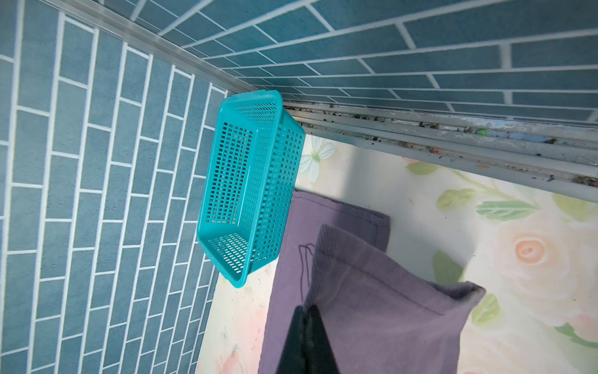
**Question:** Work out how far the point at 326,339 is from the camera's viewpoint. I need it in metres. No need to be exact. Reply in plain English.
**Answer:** The camera sees the point at 326,339 at a depth of 0.07 metres.

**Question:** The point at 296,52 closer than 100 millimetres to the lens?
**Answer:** no

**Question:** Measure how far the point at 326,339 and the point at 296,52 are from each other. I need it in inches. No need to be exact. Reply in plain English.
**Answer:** Measured point to point, the point at 326,339 and the point at 296,52 are 12 inches apart.

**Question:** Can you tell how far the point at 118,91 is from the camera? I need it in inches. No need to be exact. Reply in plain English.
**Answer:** In this image, the depth of the point at 118,91 is roughly 16 inches.

